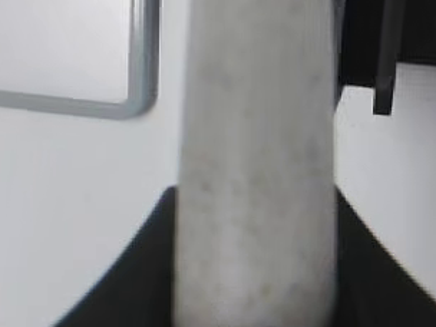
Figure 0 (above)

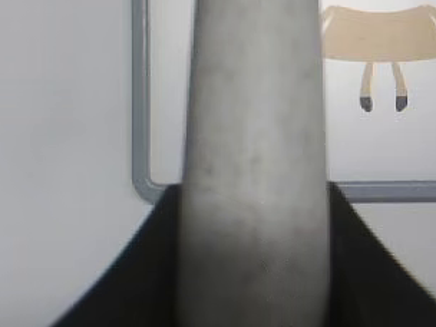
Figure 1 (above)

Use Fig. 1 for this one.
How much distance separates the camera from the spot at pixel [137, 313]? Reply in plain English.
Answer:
I'd say 8.3 cm.
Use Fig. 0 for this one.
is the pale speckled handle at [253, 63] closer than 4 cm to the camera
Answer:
No
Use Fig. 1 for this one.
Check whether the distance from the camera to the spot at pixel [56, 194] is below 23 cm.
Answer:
No
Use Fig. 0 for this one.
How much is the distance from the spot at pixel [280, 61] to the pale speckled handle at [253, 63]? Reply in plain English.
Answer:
Estimated: 0.3 cm.
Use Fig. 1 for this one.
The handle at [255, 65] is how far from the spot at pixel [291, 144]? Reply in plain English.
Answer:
About 1.1 cm apart.
